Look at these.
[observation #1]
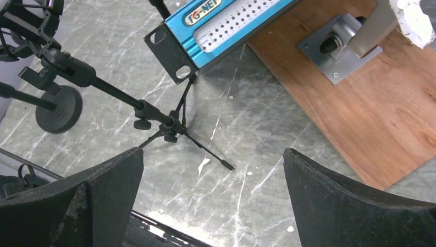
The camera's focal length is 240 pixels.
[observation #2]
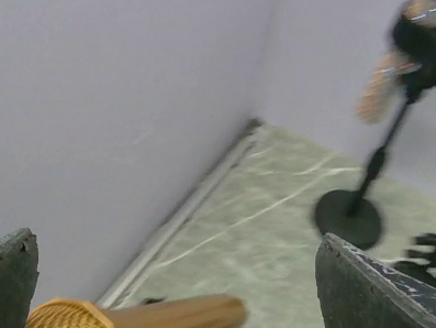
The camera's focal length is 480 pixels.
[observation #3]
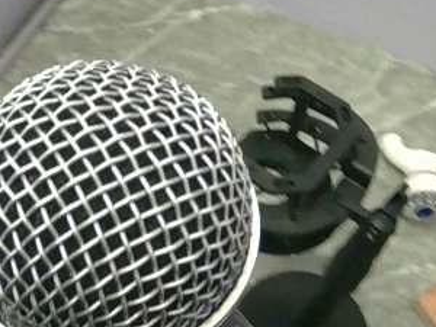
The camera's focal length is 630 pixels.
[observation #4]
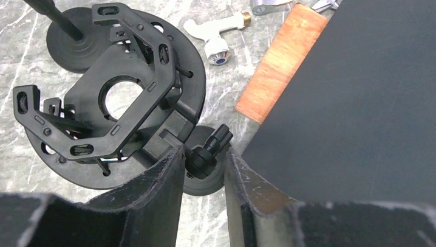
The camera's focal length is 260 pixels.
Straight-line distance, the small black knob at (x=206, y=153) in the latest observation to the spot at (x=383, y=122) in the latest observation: 21.0 cm.
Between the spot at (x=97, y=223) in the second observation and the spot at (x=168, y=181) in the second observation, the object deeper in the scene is the spot at (x=168, y=181) in the second observation.
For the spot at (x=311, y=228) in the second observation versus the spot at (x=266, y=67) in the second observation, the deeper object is the spot at (x=266, y=67) in the second observation.
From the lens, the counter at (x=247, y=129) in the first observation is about 42.6 cm away.
